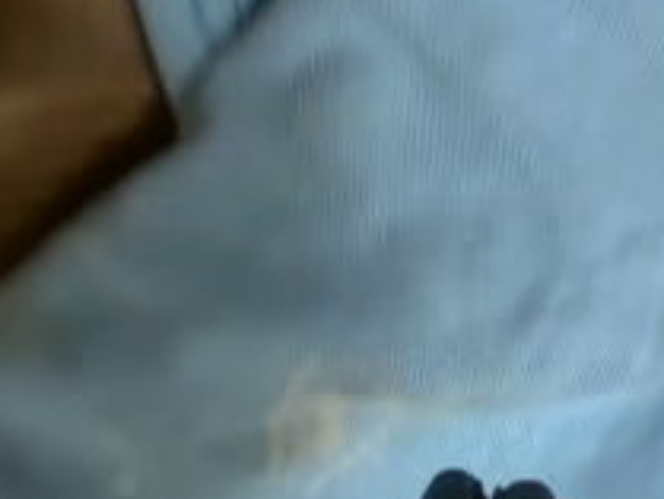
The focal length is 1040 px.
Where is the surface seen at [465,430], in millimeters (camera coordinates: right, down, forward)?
(20, 26, 152)

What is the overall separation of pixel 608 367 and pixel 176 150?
0.07 meters

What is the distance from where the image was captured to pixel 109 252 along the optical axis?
127 millimetres

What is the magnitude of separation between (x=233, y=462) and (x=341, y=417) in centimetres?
1.5

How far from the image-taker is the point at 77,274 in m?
0.13

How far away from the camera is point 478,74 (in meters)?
0.12

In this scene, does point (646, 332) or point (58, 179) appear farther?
point (646, 332)

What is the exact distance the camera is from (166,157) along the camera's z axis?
125 mm

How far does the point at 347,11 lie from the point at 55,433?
64 millimetres

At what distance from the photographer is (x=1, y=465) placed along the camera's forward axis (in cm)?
13.8

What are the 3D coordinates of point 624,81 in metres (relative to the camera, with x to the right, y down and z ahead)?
(0.037, -0.021, 0.126)

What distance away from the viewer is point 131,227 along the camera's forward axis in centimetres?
12.6

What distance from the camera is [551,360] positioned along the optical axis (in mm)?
143

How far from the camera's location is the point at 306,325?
0.439 ft

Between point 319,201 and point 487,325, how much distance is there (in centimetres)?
3.0

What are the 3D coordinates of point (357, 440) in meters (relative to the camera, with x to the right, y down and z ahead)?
(0.004, 0.026, 0.147)

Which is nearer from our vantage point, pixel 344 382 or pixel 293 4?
pixel 293 4

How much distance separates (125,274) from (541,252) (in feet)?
0.17

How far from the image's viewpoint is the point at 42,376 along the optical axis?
0.13m
